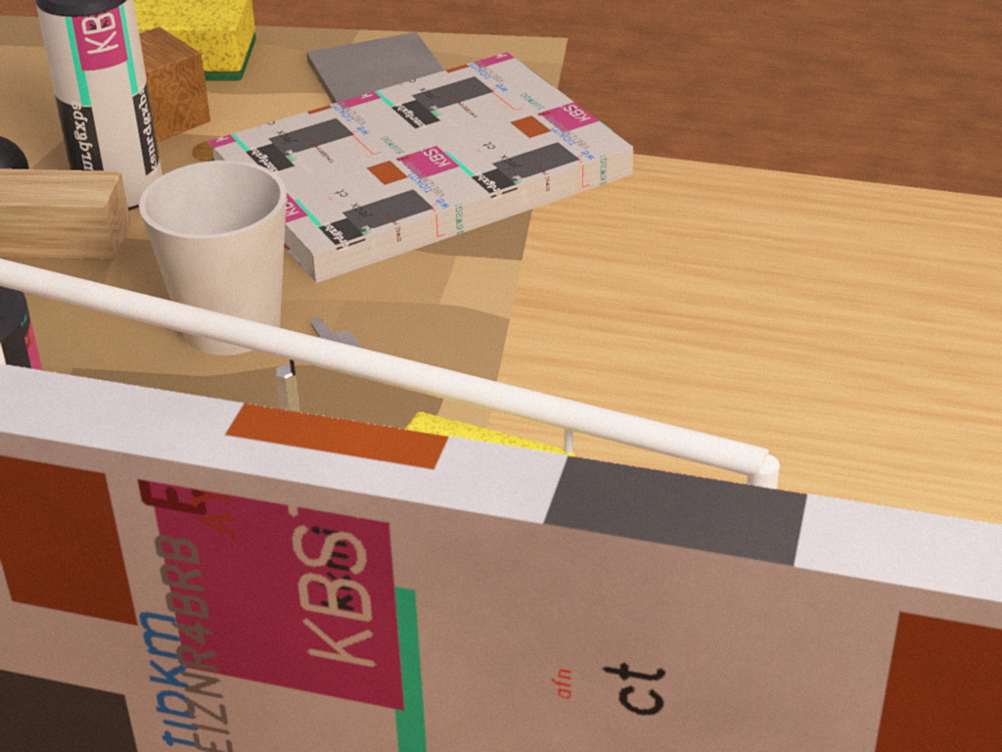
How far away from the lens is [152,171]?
100.8 centimetres

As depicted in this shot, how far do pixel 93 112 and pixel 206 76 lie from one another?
183mm

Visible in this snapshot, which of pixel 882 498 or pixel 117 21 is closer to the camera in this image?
pixel 882 498

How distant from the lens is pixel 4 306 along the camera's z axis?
0.746 m

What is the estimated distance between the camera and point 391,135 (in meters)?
1.038

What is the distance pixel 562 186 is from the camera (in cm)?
100.9

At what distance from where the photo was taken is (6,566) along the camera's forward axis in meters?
0.363

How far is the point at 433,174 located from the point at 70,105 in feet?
0.694

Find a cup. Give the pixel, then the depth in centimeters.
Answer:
(222,259), 85.0 centimeters

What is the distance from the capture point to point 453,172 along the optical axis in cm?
100.2

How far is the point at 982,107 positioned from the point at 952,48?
0.593 ft

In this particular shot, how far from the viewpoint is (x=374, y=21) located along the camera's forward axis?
2660 millimetres

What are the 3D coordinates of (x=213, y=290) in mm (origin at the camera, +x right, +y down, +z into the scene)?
(-147, -44, 864)

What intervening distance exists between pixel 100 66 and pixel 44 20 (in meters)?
0.038

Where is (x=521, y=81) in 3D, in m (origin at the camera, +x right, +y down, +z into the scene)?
(0.013, -0.189, 1.090)

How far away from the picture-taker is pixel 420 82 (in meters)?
1.091

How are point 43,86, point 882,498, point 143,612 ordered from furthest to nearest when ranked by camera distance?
point 43,86, point 882,498, point 143,612

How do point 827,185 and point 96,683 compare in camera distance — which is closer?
point 96,683
